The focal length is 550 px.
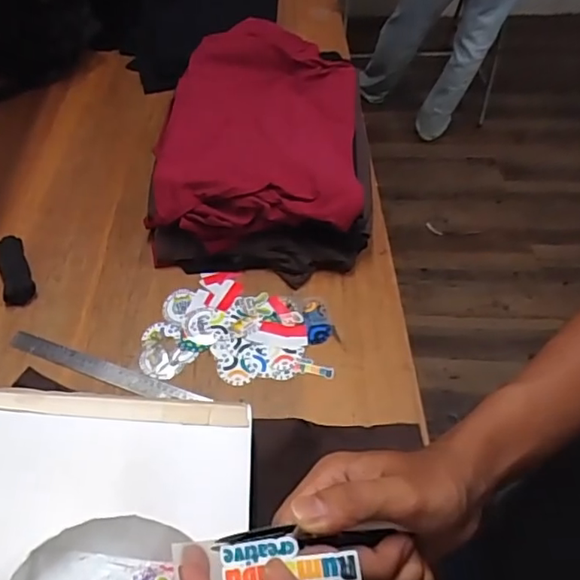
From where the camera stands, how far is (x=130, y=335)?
813 mm

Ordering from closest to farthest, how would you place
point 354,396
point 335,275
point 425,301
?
point 354,396, point 335,275, point 425,301

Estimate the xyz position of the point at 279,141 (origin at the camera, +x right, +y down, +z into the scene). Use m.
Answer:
(-0.020, -0.255, 0.935)

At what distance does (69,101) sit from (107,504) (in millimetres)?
901

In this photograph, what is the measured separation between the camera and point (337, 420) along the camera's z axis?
2.489ft

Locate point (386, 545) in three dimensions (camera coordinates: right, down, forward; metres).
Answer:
(0.050, 0.138, 0.328)

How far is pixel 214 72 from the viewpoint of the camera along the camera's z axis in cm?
107.0

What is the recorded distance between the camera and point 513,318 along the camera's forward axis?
1843mm

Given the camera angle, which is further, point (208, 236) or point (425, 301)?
point (425, 301)

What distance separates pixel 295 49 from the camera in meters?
1.093

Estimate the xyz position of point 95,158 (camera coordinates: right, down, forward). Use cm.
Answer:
(-37.8, -25.7, 102.2)

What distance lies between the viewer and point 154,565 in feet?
1.601

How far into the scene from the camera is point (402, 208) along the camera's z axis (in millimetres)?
2071

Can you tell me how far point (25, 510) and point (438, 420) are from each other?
1.316 m

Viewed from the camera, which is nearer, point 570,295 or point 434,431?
point 434,431

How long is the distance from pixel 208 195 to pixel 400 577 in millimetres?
591

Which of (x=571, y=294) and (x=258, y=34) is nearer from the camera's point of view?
(x=258, y=34)

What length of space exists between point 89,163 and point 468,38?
59.71 inches

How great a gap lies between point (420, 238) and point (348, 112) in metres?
1.015

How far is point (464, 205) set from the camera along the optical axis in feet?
6.985

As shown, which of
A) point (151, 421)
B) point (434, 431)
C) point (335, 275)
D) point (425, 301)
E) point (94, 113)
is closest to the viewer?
point (151, 421)

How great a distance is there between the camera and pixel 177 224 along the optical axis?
0.829 metres

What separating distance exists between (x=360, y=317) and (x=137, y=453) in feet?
1.392
